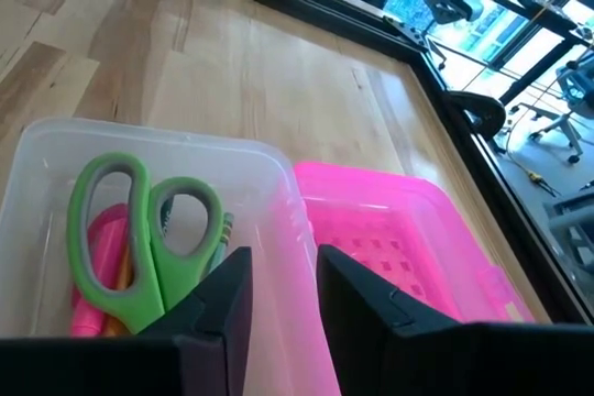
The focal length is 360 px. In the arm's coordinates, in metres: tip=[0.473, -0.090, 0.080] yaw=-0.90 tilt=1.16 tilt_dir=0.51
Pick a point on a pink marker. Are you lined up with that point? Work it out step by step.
Pink marker: pixel (110, 254)
Spot straight below the gripper: (209, 353)
Offset right in the image ≈ -0.054 m
Offset up in the image ≈ 0.027 m
Image right, in the arm's axes = (cos(yaw), sin(yaw)) = (cos(-0.90), sin(-0.90)) = (0.622, -0.783)
Image up, in the arm's axes = (-sin(yaw), cos(yaw)) = (0.783, 0.622)
Move = offset right * image right + offset up * image up = -0.054 * (0.622, -0.783) + 0.027 * (0.783, 0.622) = (-0.012, 0.059) m
Target = tip + move = (0.473, -0.090) + (-0.012, 0.059) = (0.461, -0.031) m
Distance to move = sqrt((-0.012)^2 + 0.059^2) = 0.060 m
Lined up (within 0.02 m)? 0.060 >= 0.02, so no
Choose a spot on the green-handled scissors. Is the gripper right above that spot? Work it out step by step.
Green-handled scissors: pixel (149, 248)
Spot straight below the gripper: (209, 353)
Offset right in the image ≈ -0.038 m
Offset up in the image ≈ 0.028 m
Image right, in the arm's axes = (cos(yaw), sin(yaw)) = (cos(-0.90), sin(-0.90)) = (0.622, -0.783)
Image up, in the arm's axes = (-sin(yaw), cos(yaw)) = (0.783, 0.622)
Move = offset right * image right + offset up * image up = -0.038 * (0.622, -0.783) + 0.028 * (0.783, 0.622) = (-0.002, 0.047) m
Target = tip + move = (0.473, -0.090) + (-0.002, 0.047) = (0.471, -0.043) m
Distance to move = sqrt((-0.002)^2 + 0.047^2) = 0.047 m
Lined up (within 0.02 m)? 0.047 >= 0.02, so no
